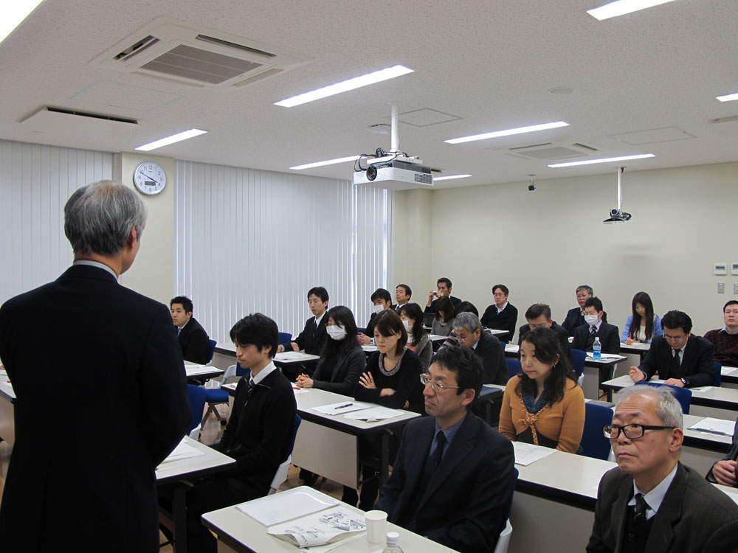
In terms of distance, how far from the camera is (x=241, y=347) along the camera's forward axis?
301 centimetres

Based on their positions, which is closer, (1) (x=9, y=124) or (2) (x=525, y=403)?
(2) (x=525, y=403)

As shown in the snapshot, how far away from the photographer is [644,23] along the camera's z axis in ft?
9.86

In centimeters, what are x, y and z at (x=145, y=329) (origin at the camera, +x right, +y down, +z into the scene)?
(-53, 13, 135)

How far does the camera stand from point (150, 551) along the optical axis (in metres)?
1.40

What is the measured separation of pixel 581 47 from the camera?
334 cm

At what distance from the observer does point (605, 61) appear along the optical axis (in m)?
3.58

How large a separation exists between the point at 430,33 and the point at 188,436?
2700mm

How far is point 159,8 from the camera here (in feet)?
9.39

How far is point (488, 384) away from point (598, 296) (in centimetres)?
477

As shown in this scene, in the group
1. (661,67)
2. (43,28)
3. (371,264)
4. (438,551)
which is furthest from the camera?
(371,264)

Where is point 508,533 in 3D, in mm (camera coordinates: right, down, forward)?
(514, 950, 2098)

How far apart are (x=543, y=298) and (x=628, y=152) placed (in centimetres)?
309

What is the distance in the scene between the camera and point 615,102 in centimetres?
450

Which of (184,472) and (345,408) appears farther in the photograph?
(345,408)

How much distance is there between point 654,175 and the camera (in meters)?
8.02

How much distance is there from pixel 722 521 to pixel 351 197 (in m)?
8.27

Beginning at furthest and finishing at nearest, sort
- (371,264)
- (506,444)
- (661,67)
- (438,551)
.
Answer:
(371,264)
(661,67)
(506,444)
(438,551)

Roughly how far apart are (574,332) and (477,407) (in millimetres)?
3209

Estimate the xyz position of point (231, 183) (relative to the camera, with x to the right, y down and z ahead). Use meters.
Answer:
(-1.91, -1.29, 7.88)

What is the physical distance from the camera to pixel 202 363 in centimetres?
576

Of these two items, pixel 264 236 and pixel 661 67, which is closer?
pixel 661 67

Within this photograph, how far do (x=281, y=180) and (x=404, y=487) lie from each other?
675 cm
